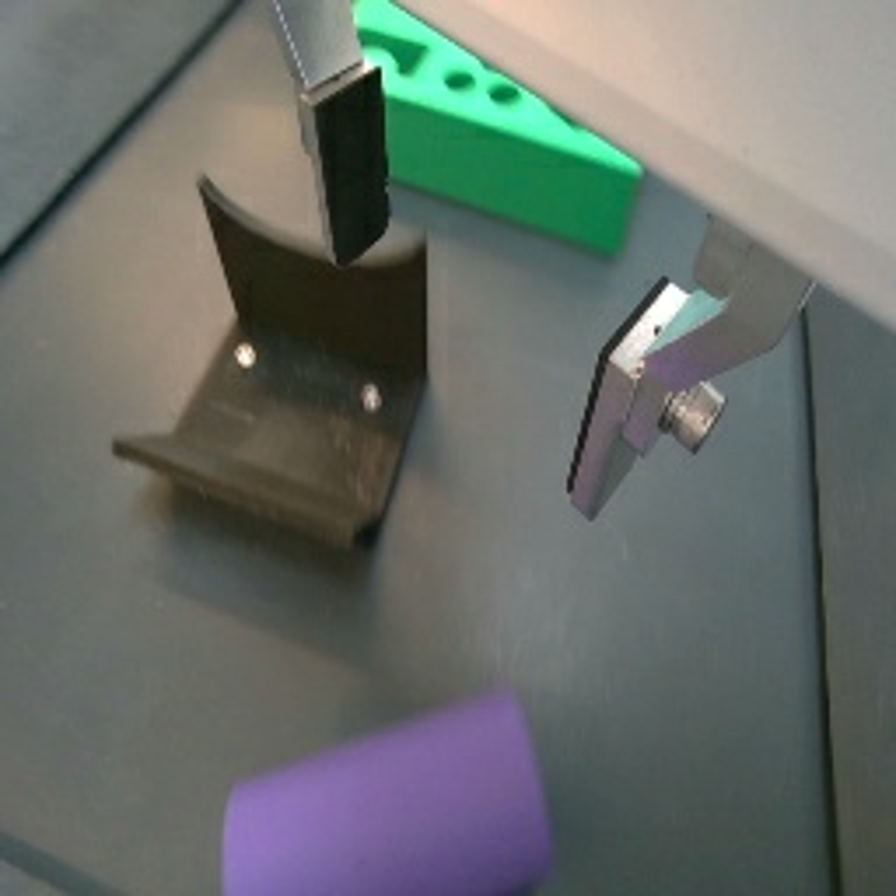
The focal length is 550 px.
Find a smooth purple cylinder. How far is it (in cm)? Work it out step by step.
Position in the image: (453, 799)
Endpoints: (232, 794), (540, 794)
Apparent span = 540 - 232 = 308 px
Physical span ≈ 10.1 cm
Depth = focal length × physical span / apparent span = 550 × 10.1 / 308 = 18.0 cm
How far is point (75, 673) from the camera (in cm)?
23.8
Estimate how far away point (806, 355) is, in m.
0.32
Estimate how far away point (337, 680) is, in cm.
23.8
